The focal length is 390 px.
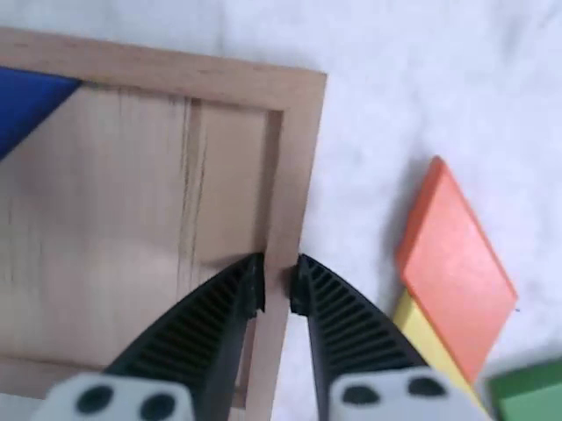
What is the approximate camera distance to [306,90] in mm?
95

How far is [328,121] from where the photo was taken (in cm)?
10.5

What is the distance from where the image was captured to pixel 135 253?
0.120 metres

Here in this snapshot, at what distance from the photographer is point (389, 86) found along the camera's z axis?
0.332 feet

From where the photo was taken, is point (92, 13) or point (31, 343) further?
point (31, 343)

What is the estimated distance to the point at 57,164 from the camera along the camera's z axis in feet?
0.362

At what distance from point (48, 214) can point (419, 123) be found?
10.8cm

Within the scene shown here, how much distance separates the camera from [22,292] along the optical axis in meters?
0.127

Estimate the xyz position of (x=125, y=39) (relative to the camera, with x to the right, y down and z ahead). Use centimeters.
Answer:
(-4.2, -4.4, 10.1)

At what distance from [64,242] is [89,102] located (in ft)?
0.146

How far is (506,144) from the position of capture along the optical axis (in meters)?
0.105

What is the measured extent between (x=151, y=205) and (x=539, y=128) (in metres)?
0.107

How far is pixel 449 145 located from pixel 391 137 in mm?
15

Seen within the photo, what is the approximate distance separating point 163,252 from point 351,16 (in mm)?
83

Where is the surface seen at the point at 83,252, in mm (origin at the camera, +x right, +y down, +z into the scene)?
(-63, 13, 121)

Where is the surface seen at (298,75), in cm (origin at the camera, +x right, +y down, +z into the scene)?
(0.2, -3.2, 9.4)

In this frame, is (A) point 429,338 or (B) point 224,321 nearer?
(B) point 224,321

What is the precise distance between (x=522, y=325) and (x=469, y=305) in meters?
0.026

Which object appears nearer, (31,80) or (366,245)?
(31,80)

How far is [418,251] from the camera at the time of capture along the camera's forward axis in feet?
0.353

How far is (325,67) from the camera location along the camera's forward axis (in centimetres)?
10.1
